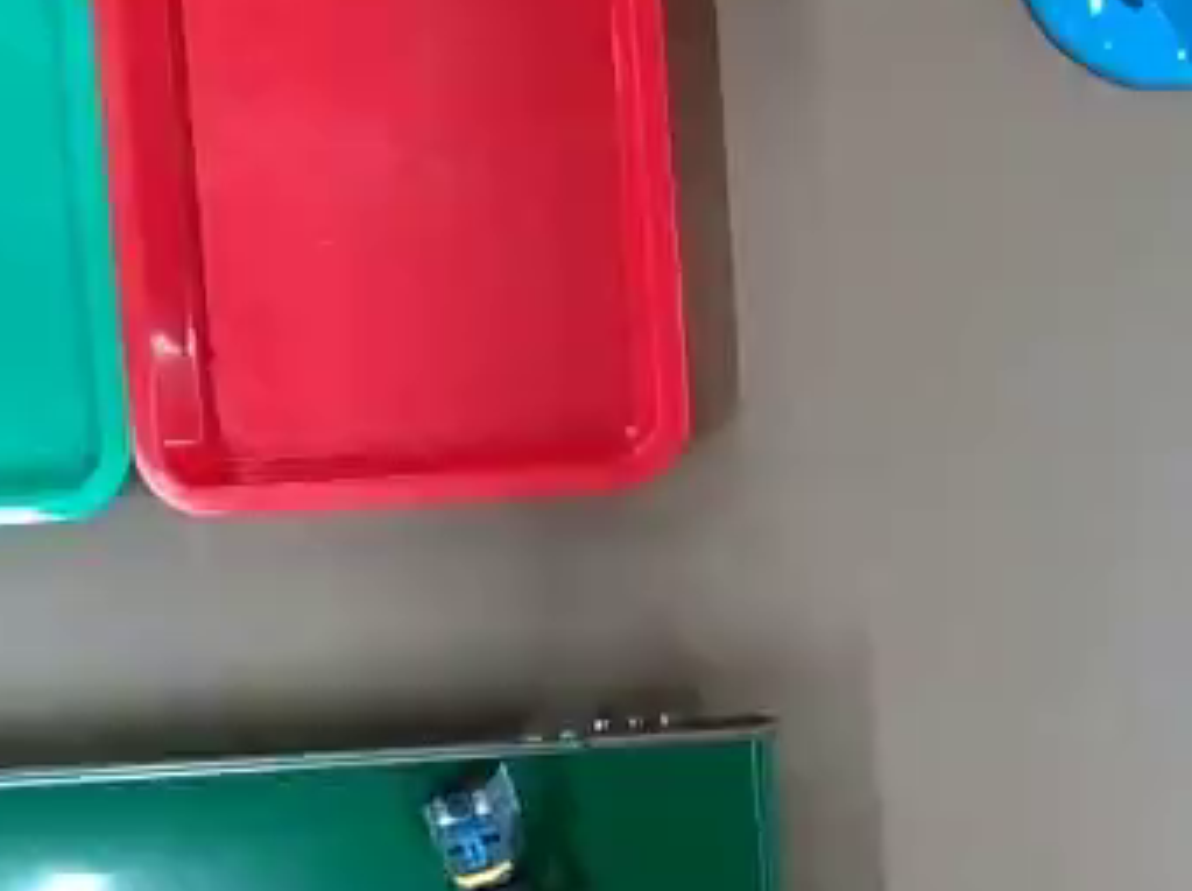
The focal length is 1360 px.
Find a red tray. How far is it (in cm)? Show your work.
Position in the image: (382, 54)
Opposite edges: (112, 162), (666, 116)
Size in pixels = √((666 − 112)² + (162 − 116)²) = 556 px
Physical size ≈ 25.9 cm
Distance = focal length × physical size / size in pixels = 1360 × 25.9 / 556 = 63.4 cm
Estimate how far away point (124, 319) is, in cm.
63.0
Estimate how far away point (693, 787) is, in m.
0.589
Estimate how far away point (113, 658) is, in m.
0.673
